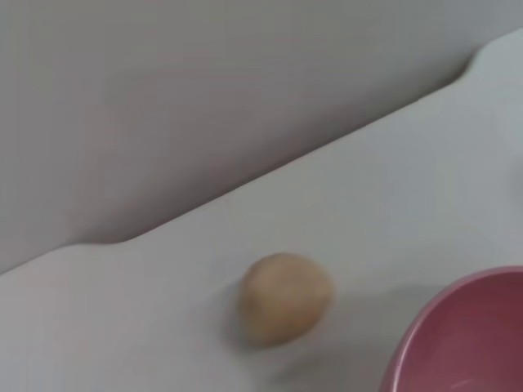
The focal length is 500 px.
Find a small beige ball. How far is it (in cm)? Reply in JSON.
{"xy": [285, 296], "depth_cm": 29.5}
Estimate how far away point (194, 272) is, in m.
0.36
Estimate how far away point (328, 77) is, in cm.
40.2
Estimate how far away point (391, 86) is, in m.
0.45
